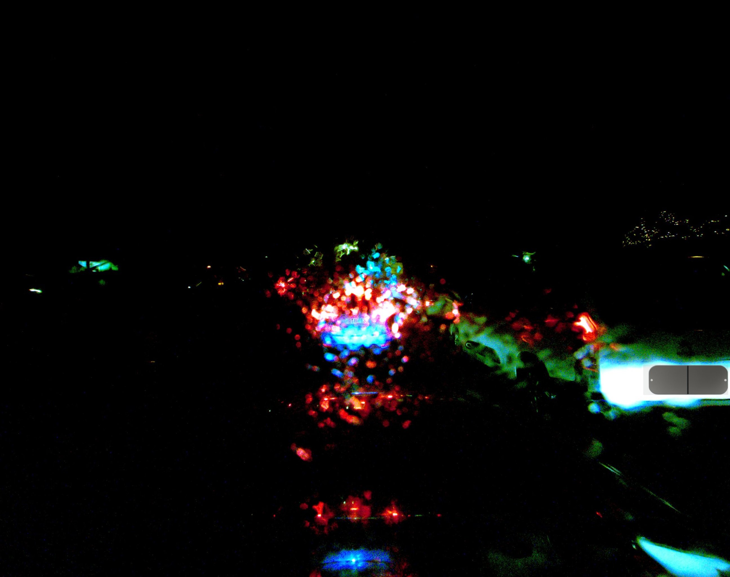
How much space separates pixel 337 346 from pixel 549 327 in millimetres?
3771

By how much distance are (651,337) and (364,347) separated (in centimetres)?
406

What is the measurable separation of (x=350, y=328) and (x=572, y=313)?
12.5 ft

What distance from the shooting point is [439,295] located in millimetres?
10682

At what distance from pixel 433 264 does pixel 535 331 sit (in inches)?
1796

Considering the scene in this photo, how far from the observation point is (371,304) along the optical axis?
5.58 meters

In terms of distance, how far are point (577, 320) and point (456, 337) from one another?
3.53 metres

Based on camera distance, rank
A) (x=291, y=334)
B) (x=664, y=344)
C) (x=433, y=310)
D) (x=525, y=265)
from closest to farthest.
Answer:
(x=664, y=344) < (x=525, y=265) < (x=291, y=334) < (x=433, y=310)

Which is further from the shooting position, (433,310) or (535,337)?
(433,310)

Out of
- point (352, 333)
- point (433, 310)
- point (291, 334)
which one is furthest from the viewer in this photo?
point (433, 310)

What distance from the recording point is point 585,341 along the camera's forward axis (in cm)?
253

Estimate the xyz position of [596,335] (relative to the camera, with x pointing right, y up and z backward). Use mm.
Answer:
(2106, -451, -2540)

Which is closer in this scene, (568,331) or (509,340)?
(568,331)

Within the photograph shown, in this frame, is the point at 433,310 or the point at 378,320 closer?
the point at 378,320

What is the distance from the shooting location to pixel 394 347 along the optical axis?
5.53 metres

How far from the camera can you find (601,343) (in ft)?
8.23

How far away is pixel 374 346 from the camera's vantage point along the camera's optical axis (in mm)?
5522

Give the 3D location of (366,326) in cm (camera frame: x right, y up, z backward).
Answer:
(-8, -79, -557)

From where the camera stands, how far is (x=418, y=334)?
894 centimetres

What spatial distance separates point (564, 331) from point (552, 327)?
0.47 feet

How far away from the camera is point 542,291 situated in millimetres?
3068

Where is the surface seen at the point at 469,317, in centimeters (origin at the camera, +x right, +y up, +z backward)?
(190, -58, -519)

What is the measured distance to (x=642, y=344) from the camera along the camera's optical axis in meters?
2.46
